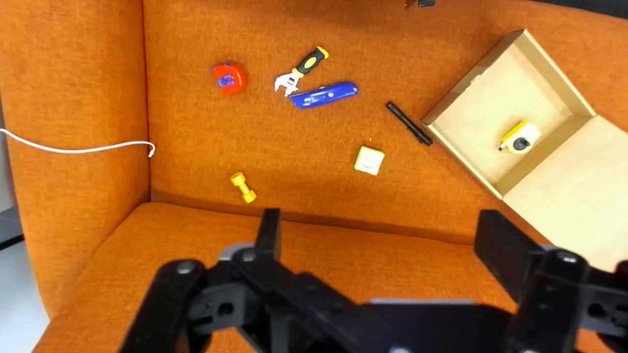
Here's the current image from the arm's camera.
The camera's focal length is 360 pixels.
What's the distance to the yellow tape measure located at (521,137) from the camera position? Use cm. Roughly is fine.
I'd estimate 76 cm.

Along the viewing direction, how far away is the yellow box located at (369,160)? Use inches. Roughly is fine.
The camera is 31 in from the yellow box located at (369,160).

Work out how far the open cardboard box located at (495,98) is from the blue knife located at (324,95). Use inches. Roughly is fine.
14 in or so.

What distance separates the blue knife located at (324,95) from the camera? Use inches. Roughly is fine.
Close to 30 in.

